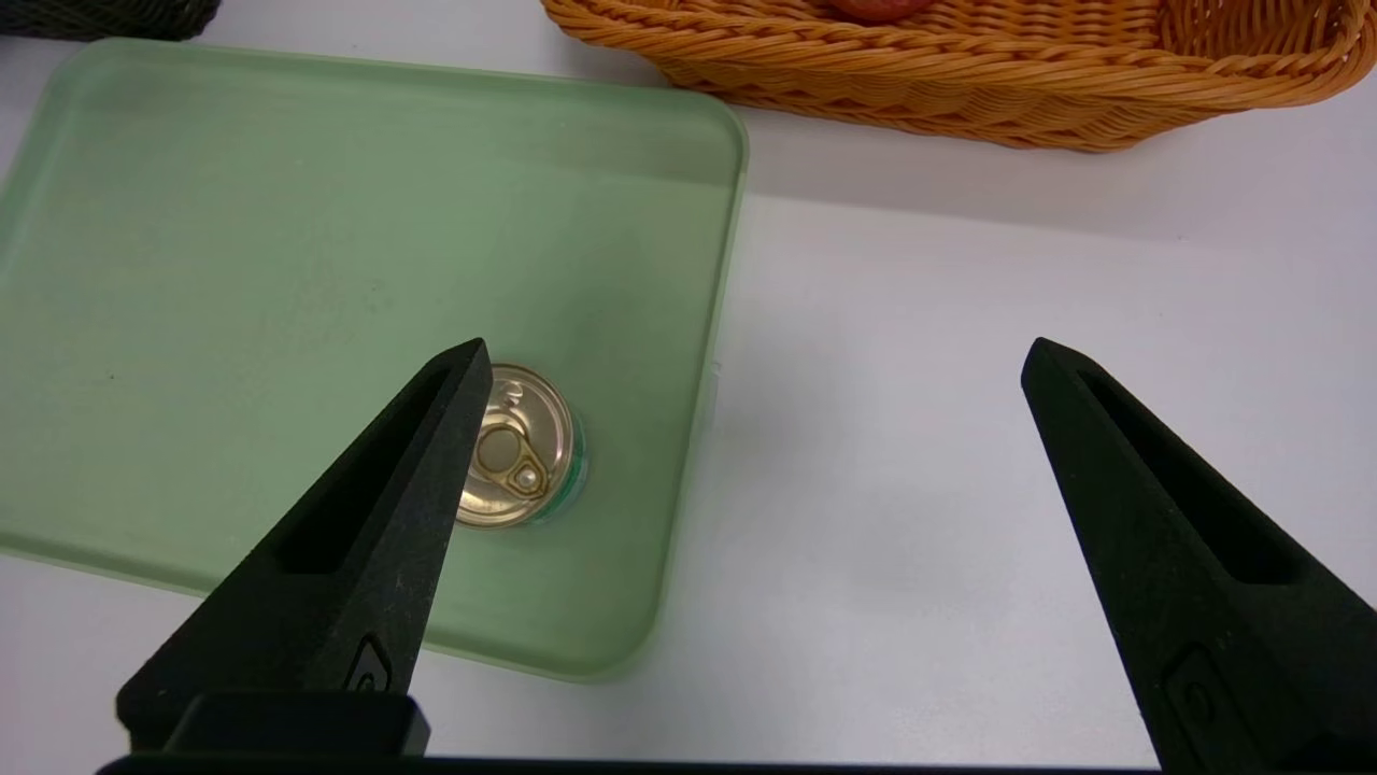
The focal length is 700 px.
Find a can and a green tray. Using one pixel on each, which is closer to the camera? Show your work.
Can: pixel (528, 469), depth ≈ 27.1 cm
Green tray: pixel (288, 219), depth ≈ 35.1 cm
Depths: 27.1 < 35.1
Answer: can
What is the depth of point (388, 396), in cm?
32.1
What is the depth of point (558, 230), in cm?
33.4
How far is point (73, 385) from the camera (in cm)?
33.9
